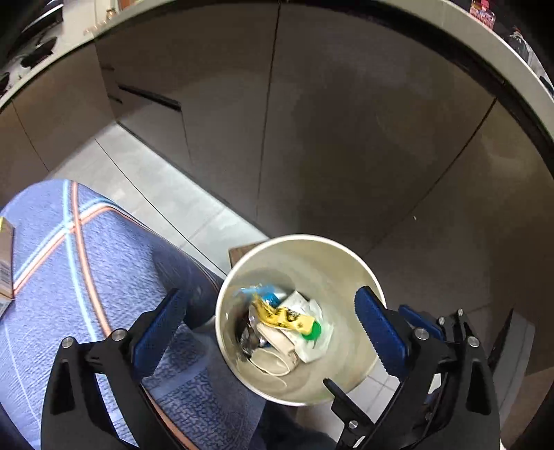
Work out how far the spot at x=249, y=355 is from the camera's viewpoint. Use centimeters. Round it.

approx. 33 cm

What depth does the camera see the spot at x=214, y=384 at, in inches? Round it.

approx. 4 in

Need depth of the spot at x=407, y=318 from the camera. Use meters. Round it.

approx. 0.17 m

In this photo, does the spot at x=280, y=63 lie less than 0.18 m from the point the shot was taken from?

nope

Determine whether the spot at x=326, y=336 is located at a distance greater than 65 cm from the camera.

nope

